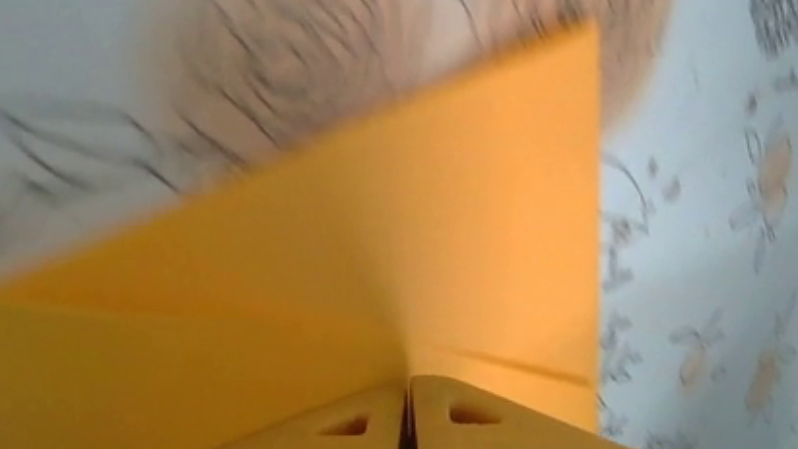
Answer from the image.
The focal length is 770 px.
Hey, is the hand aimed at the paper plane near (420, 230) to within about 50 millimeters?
Yep.

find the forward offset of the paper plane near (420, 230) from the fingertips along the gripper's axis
About 0.5 centimeters.

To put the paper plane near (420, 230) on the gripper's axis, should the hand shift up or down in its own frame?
Up.

